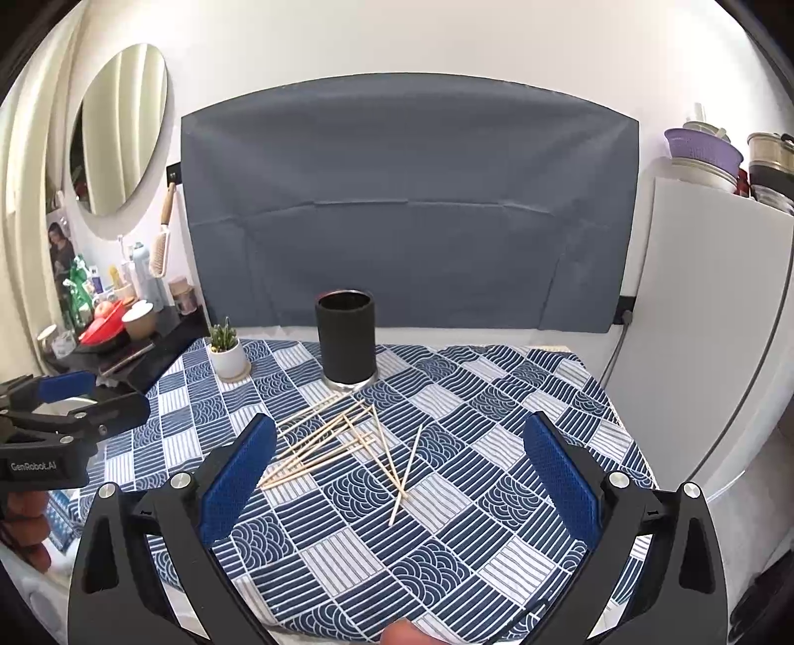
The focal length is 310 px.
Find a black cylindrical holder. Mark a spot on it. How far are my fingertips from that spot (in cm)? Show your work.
Where the fingertips would meet: at (398, 415), depth ≈ 12.9 cm
Black cylindrical holder: at (346, 314), depth ≈ 50.1 cm
Forward = object depth - fingertip depth = 50.1 - 12.9 = 37.2 cm
Right of the fingertips ≈ -8.4 cm
Down from the fingertips ≈ -6.4 cm
Total distance = √(forward² + right² + down²) = √(37.2² + (-8.4)² + (-6.4)²) = 38.7 cm
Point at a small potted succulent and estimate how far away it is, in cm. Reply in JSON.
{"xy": [230, 361], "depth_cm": 55.5}
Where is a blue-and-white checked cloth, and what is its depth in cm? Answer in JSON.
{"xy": [478, 543], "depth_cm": 30.0}
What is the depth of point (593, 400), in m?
0.507
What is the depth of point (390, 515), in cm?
34.1
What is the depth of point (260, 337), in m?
0.807
